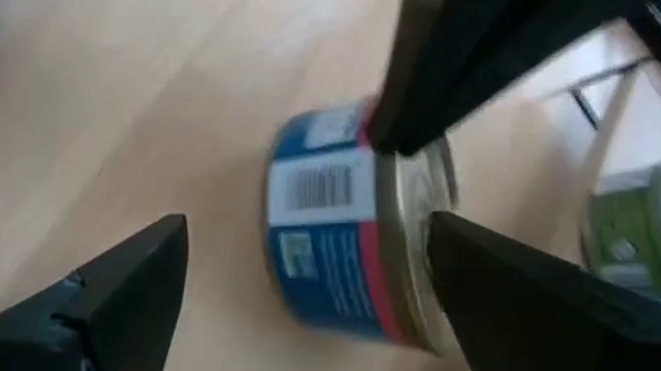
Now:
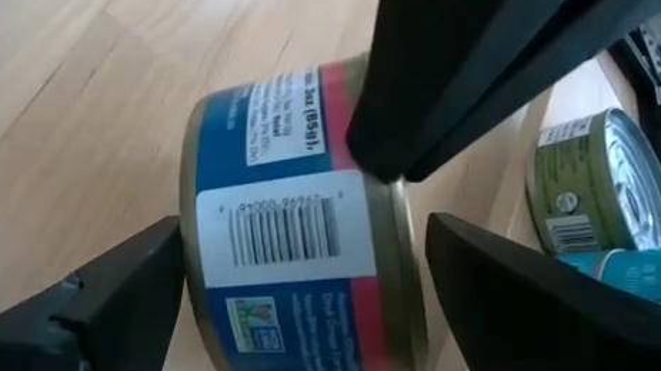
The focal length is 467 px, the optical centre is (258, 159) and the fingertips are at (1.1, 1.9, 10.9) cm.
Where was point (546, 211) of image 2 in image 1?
[601, 258]
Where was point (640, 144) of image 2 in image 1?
out of view
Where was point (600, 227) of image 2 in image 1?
[657, 277]
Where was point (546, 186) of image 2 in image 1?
[601, 233]
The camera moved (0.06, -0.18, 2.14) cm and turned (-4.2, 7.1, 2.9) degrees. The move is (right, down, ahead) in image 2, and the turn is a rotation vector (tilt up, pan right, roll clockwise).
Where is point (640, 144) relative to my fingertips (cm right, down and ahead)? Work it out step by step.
Same point in image 1: out of view, so can't triangulate
Depth ≈ 22.3 cm
Right of the camera ≈ 18.5 cm
Down from the camera ≈ -0.7 cm
Offset = (right, down, depth) - fingertips = (18.5, -0.7, 22.3) - (1.1, 1.9, 10.9) = (17.4, -2.6, 11.4) cm
If I closed now, would that point be between the fingertips? no
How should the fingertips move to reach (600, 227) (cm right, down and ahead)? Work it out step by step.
Same point in image 1: (657, 277)
Lens distortion: small
Corrected for the turn = (657, 277) rotated by (4.2, -7.1, -2.9) degrees = (566, 216)
Disparity in x = 566 - 600 = -34 px
Pixels from centre = 566 - 258 = 308 px
Depth = (focal length × move right - pixels from centre × move ahead) / disparity = (467 × 0.06 - 308 × 2.14) / (-34) = (28.02 - 659.12) / (-34) = -631.1 / (-34) = 18.6 cm
Right of the camera ≈ 13.8 cm
Down from the camera ≈ 2.8 cm
Offset = (right, down, depth) - fingertips = (13.8, 2.8, 18.6) - (1.1, 1.9, 10.9) = (12.7, 0.9, 7.7) cm
If I closed now, would that point be between the fingertips? no
